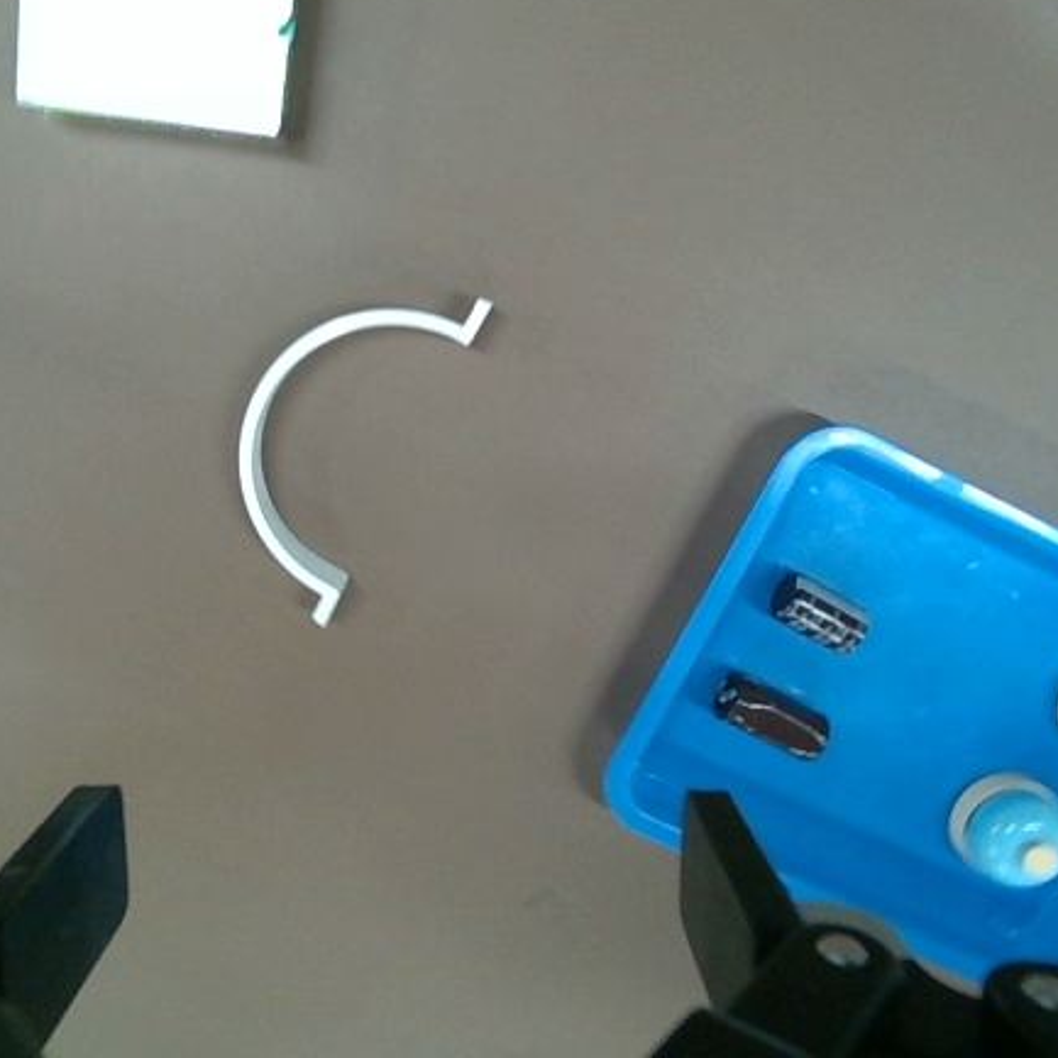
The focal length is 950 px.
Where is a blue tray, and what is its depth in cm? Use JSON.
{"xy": [988, 604], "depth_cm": 55.5}
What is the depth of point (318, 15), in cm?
48.7
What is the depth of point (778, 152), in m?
0.504
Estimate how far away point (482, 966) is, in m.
0.603
